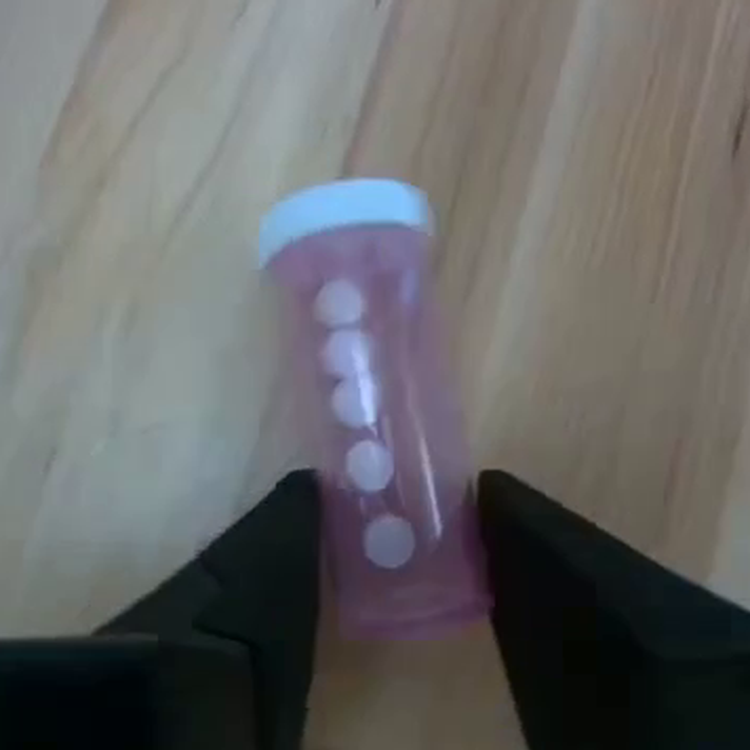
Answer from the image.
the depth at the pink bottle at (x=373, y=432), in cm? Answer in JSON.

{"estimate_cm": 9.7}

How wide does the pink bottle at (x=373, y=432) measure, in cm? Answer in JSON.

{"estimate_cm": 2.4}

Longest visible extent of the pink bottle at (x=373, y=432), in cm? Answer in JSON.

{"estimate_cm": 6.6}

